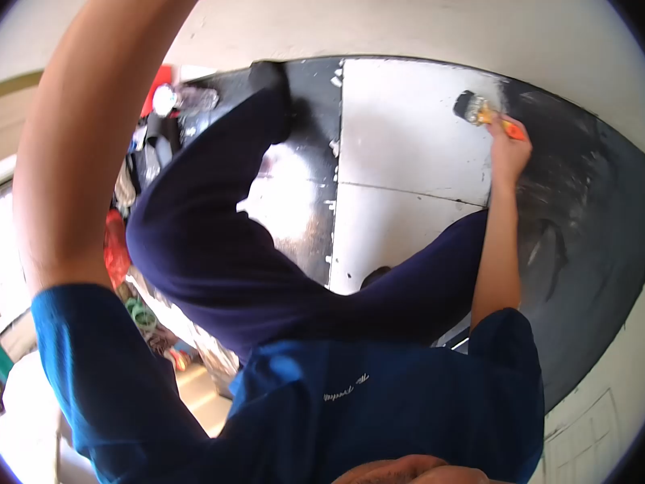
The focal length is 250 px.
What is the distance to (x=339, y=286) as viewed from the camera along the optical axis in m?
0.752

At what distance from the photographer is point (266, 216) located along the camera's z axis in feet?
2.384

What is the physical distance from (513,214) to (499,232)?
3.7 centimetres

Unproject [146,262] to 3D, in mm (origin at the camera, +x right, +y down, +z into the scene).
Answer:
(-186, 23, 213)

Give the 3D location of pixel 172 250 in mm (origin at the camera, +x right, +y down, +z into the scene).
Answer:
(-158, 10, 227)

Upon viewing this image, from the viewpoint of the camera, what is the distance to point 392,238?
25.75 inches

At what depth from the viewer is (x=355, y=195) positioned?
62.5 cm

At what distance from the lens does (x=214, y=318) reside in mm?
307

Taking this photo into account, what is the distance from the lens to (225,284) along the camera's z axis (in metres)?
0.288

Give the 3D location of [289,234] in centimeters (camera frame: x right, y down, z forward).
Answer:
(-10.0, -2.2, 73.5)

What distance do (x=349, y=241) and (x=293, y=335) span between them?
395 millimetres

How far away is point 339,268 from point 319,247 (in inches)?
3.44

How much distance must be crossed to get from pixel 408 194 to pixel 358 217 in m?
0.146

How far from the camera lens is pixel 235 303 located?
0.303 meters

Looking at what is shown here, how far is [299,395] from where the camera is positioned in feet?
0.676

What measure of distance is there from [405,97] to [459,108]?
0.448ft

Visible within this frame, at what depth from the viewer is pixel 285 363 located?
290mm

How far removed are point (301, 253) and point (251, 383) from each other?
489 mm

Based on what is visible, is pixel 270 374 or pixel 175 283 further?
pixel 270 374
